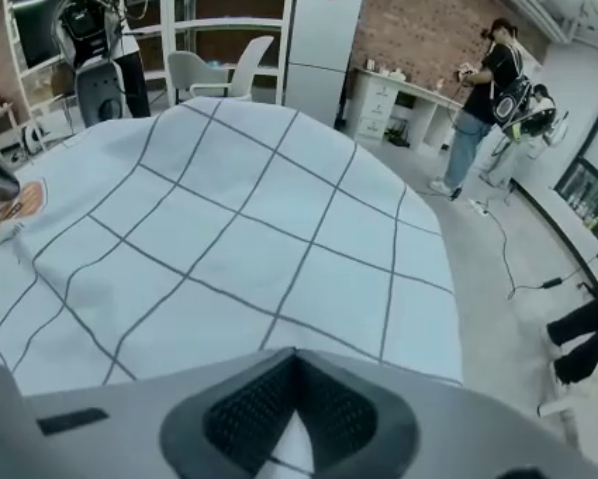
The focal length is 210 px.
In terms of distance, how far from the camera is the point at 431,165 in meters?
2.122

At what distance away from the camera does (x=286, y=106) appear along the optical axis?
1.828 meters

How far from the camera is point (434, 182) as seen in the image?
5.795ft

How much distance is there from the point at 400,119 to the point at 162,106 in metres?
2.804

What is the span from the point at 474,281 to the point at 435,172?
1.411 metres

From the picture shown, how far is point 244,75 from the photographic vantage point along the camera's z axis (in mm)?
999

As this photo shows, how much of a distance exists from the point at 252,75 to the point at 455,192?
6.012 feet

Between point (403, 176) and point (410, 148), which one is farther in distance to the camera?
point (410, 148)

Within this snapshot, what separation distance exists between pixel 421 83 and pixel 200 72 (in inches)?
99.37

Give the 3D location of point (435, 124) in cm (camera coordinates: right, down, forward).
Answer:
(163.0, -139.1, 213.8)

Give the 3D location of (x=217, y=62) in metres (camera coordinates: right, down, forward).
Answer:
(-0.764, -1.680, 1.620)

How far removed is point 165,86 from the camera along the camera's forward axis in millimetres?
1933

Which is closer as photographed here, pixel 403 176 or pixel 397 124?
pixel 403 176

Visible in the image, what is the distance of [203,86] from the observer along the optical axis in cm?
119.5

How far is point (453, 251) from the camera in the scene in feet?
3.935

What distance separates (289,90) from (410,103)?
1.631 m

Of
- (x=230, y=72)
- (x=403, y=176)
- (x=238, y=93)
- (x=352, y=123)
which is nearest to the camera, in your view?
(x=238, y=93)

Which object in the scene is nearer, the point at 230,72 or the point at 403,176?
the point at 230,72

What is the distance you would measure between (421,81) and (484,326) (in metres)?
2.778

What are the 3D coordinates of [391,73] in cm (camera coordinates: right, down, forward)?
(93.1, -167.7, 175.4)

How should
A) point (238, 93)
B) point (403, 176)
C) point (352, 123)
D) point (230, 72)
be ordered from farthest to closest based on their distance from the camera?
point (352, 123)
point (403, 176)
point (230, 72)
point (238, 93)

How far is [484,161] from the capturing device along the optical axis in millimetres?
2275

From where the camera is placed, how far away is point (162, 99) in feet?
6.413
